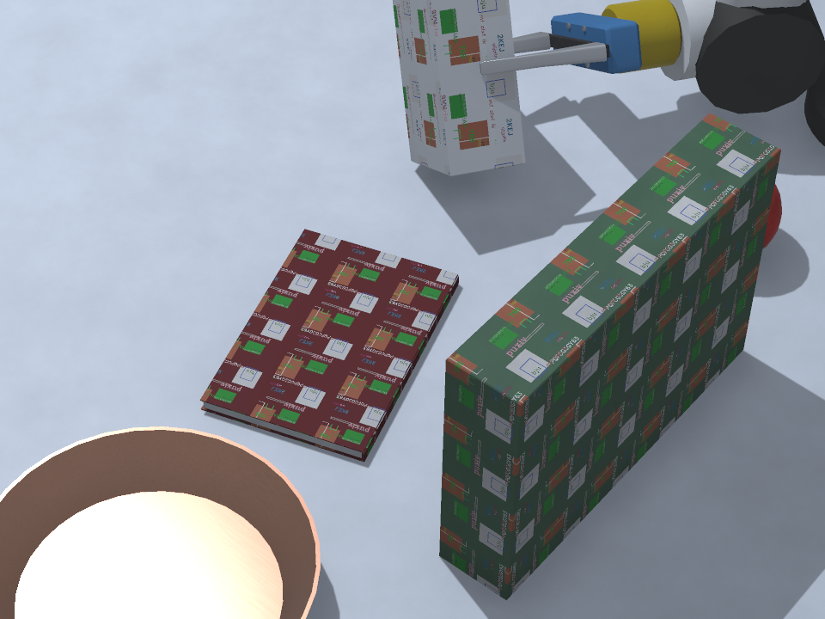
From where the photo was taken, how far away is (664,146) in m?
1.801

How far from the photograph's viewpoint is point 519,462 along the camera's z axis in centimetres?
137.6

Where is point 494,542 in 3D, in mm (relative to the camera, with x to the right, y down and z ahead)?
(56, 159, 1449)

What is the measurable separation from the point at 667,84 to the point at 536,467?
0.558m

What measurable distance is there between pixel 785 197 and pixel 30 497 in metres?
0.672

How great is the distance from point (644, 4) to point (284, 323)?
15.81 inches

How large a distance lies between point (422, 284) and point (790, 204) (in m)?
0.322

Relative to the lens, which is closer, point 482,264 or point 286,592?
point 286,592

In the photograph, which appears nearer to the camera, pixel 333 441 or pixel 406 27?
pixel 333 441

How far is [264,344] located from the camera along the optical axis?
163.0 centimetres

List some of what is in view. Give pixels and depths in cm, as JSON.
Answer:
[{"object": "box", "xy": [601, 353], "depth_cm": 139.9}]

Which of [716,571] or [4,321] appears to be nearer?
[716,571]

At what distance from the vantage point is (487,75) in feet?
5.493

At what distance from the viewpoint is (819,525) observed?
60.35 inches

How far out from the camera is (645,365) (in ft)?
4.860

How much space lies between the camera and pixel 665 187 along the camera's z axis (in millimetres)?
1462

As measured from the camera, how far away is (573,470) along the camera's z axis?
1.467 meters

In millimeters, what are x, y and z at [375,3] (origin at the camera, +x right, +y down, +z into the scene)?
(-34, -277, 1926)
